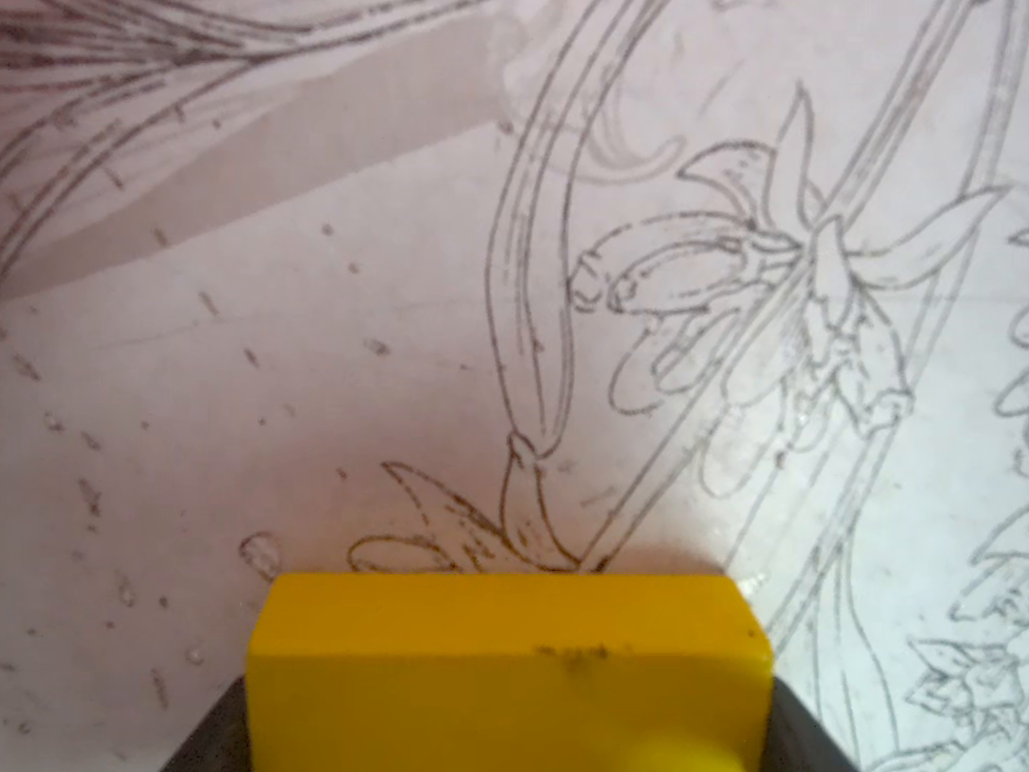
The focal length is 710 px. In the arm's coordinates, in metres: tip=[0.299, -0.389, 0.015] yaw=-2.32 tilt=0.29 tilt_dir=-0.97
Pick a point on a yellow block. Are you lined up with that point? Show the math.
Yellow block: at (485, 719)
Where the gripper would land: (511, 717)
Gap right in the image ≈ -0.003 m
Gap up in the image ≈ 0.011 m
Image right, in the arm's axes = (cos(yaw), sin(yaw)) = (cos(-2.32), sin(-2.32)) = (-0.681, -0.732)
Image up, in the arm's axes = (-sin(yaw), cos(yaw)) = (0.732, -0.681)
Move = gap right × image right + gap up × image up = -0.003 × (-0.681, -0.732) + 0.011 × (0.732, -0.681) = (0.010, -0.005) m
Target = tip + move = (0.299, -0.389) + (0.010, -0.005) = (0.309, -0.394) m
Distance to move = √(0.010² + (-0.005)²) = 0.011 m
Lined up (within 0.02 m)? 0.011 < 0.02, so yes
